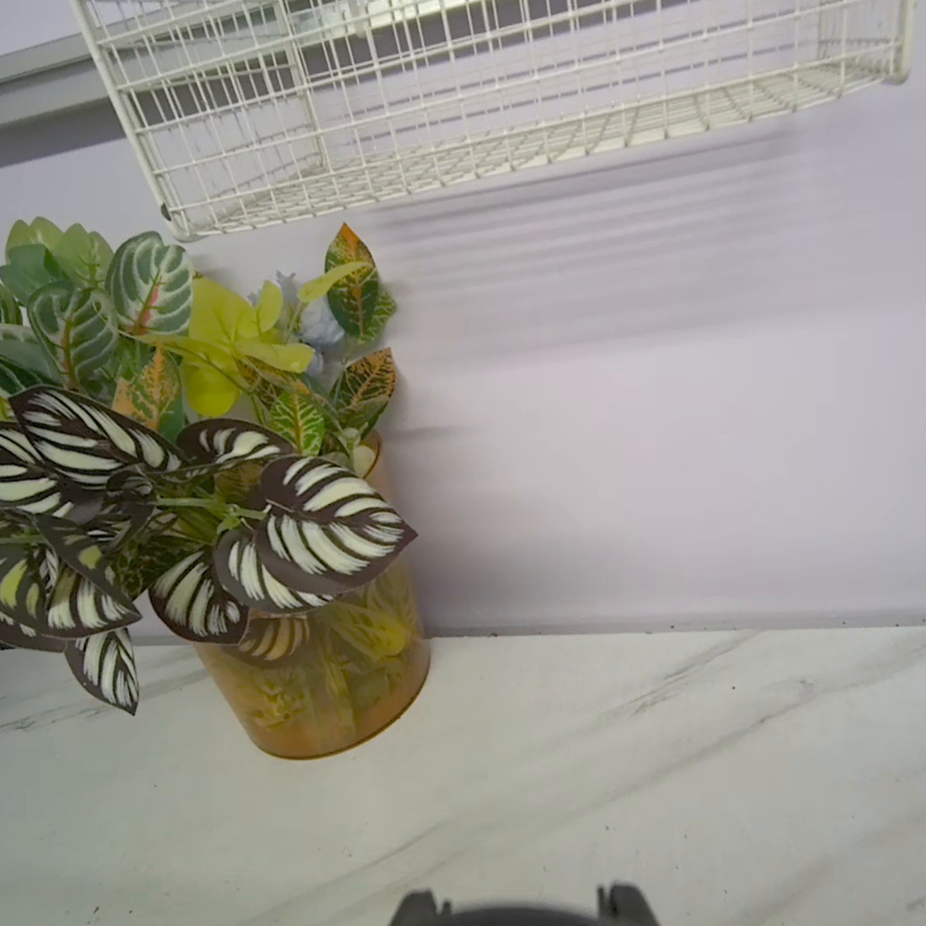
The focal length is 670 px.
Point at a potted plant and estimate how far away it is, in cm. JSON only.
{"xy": [90, 487], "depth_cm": 30.3}
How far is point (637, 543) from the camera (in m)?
0.51
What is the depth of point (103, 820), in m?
0.45
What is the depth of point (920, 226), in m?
0.37
